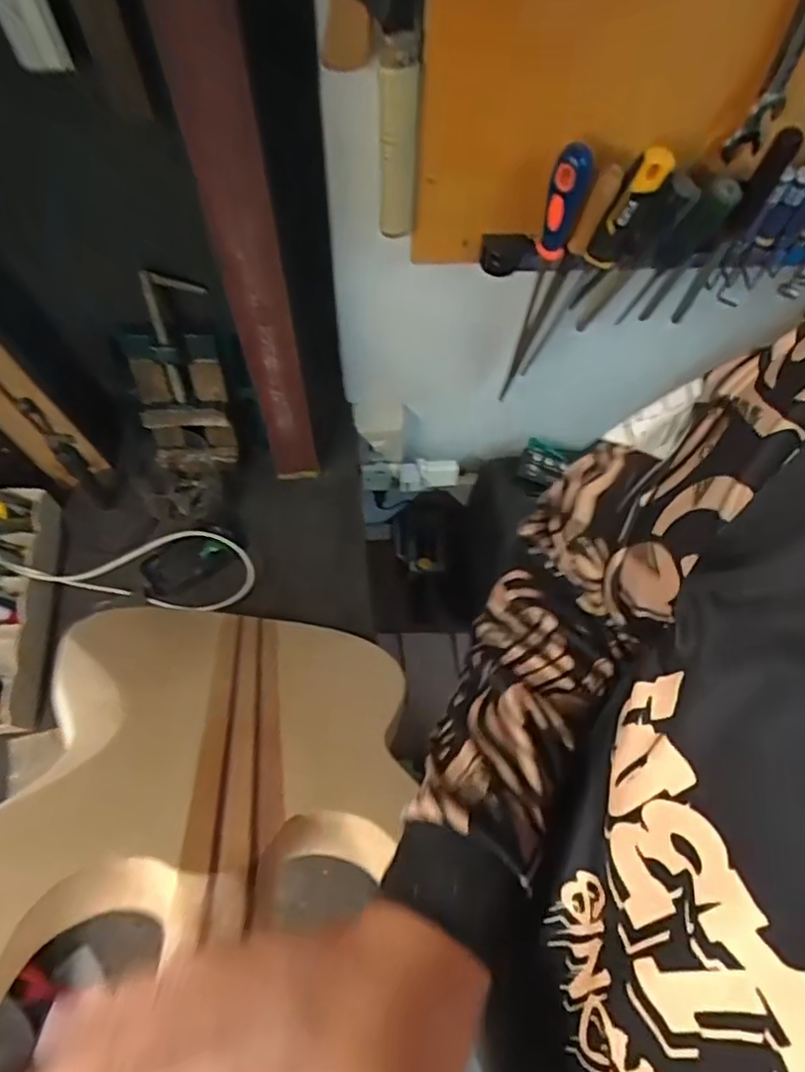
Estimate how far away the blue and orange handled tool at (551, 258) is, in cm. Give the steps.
Opposite edges: (565, 146), (504, 398)
Physical size across the view ~ 26.8 cm
Size in the image = sqrt((565 - 504)**2 + (398 - 146)**2) = 259 px
Focal length ~ 600 px
Depth = focal length * physical size / size in the image = 600 * 26.8 / 259 = 62.1 cm
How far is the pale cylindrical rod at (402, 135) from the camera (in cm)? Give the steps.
Opposite edges: (399, 33), (398, 238)
Physical size across the view ~ 16.8 cm
Size in the image = sqrt((399 - 398)**2 + (238 - 33)**2) = 205 px
Depth = focal length * physical size / size in the image = 600 * 16.8 / 205 = 49.2 cm
